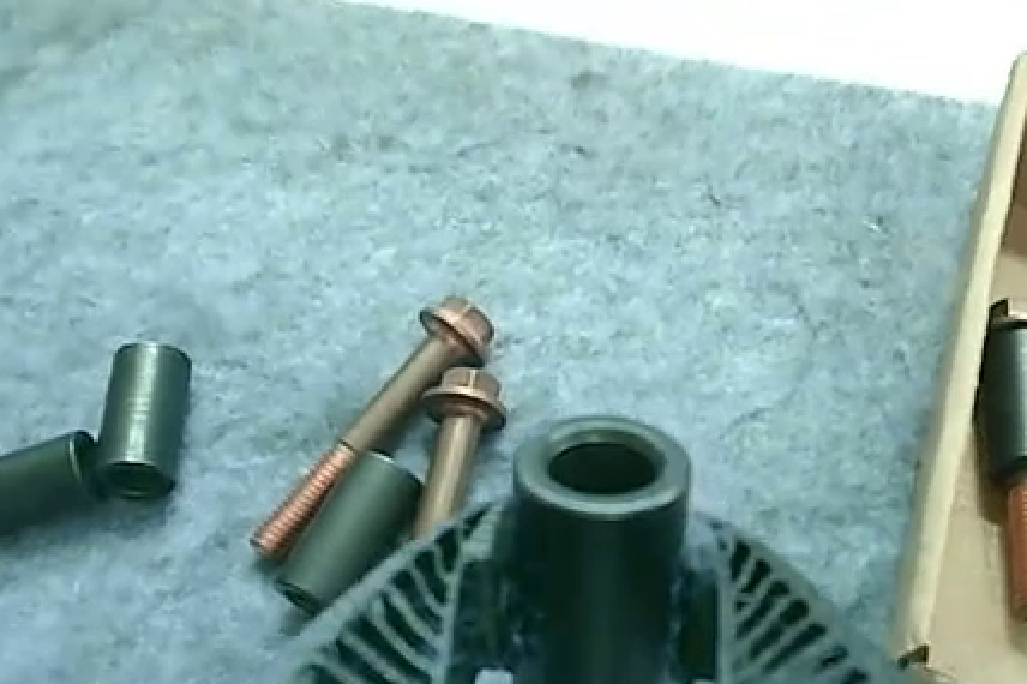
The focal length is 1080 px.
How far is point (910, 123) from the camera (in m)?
0.316
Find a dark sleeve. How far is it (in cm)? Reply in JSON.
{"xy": [596, 646], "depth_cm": 11.4}
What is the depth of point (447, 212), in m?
0.305
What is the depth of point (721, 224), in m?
0.297
